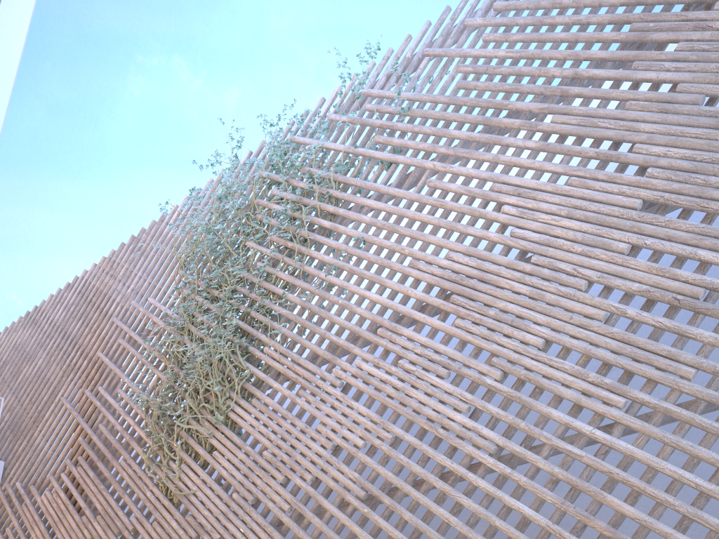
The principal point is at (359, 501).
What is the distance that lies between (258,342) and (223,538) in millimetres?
1025

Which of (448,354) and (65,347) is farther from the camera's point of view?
(65,347)

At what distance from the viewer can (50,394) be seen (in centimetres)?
410

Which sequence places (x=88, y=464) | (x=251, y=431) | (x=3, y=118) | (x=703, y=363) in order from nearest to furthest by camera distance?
(x=3, y=118) < (x=703, y=363) < (x=251, y=431) < (x=88, y=464)

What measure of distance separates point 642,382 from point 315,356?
1670mm

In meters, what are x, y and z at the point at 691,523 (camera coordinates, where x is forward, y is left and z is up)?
(1.63, -0.93, -0.06)

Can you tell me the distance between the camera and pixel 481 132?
2504 mm

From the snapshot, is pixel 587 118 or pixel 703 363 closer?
pixel 703 363

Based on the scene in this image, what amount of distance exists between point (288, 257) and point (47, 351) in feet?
7.96

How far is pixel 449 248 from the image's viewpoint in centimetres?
234

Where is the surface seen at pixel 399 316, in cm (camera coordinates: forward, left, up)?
(252, -18, 81)

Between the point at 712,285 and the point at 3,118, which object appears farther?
the point at 712,285

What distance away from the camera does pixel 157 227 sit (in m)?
3.93

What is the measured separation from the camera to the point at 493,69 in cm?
249

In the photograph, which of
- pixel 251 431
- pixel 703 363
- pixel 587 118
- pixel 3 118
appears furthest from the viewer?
pixel 251 431

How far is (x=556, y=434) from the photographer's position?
6.27ft

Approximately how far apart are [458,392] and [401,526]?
0.53m

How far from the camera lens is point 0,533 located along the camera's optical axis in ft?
12.4

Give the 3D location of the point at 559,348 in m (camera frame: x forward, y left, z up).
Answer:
(3.31, -1.14, 0.88)

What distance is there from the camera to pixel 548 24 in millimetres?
2410

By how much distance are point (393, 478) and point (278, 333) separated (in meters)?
0.96

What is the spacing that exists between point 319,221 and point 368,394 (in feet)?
3.60

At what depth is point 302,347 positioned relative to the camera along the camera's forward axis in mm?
2743
